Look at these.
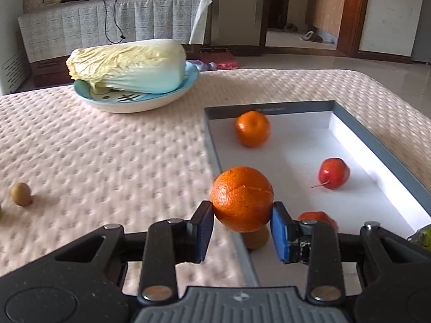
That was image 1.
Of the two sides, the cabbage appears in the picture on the left.
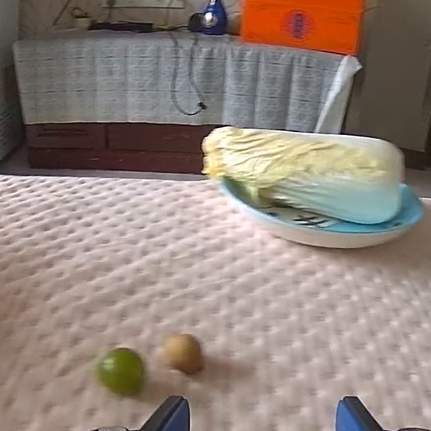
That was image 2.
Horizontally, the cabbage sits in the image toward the right.
